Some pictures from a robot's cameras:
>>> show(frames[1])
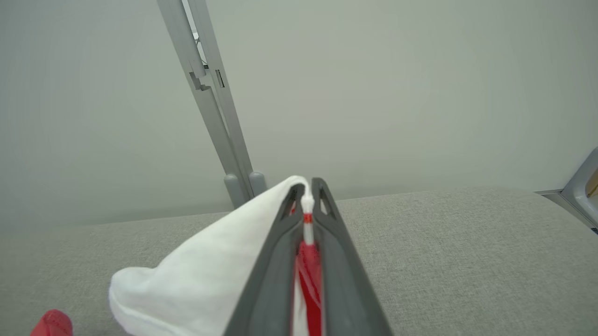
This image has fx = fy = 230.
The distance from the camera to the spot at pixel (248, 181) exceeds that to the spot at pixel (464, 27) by 21.7 cm.
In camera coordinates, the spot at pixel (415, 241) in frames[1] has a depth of 26.4 cm.
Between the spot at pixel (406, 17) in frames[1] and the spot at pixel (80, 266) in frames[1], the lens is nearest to the spot at pixel (80, 266) in frames[1].
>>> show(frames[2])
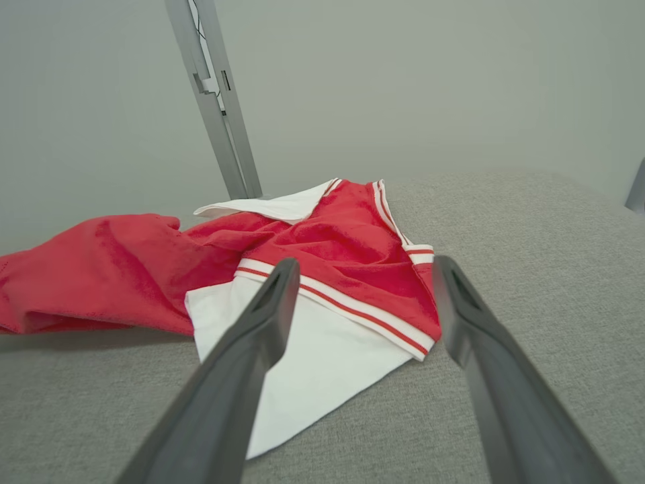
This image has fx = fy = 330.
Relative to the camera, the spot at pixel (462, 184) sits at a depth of 41.3 cm.
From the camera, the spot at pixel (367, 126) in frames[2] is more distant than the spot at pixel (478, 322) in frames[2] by 60.5 cm.
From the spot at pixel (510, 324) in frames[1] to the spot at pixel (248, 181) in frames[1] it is 54.7 cm.
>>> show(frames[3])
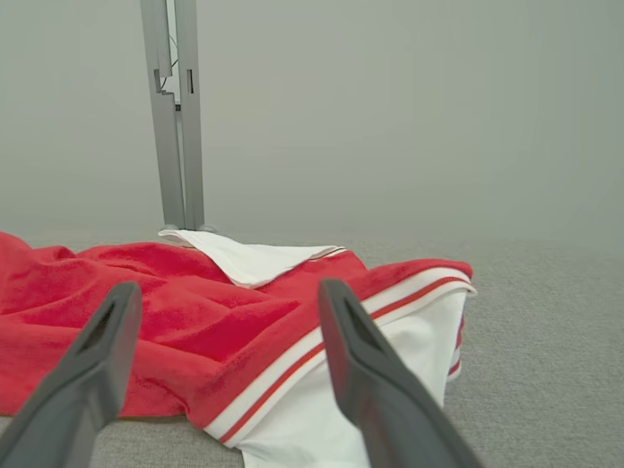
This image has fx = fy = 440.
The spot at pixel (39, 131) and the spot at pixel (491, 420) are 73.3 cm apart.
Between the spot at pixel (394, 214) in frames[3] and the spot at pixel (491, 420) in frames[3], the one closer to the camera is the spot at pixel (491, 420) in frames[3].
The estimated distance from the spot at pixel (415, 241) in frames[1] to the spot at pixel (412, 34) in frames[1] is 36.7 cm.
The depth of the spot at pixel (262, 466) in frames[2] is 17.2 cm.
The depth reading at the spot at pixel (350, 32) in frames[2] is 59.1 cm.
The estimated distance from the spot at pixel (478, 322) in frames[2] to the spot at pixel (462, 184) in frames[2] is 37.7 cm.
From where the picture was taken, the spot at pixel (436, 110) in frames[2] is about 66.4 cm away.
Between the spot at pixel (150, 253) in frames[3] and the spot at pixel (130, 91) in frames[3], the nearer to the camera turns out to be the spot at pixel (150, 253) in frames[3].
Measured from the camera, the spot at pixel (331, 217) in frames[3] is 77.9 cm away.
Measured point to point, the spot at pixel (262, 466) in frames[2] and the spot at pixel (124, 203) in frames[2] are 74.4 cm apart.
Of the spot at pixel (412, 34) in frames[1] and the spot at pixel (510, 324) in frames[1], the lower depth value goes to the spot at pixel (510, 324) in frames[1].
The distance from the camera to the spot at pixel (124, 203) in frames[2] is 76.6 cm.
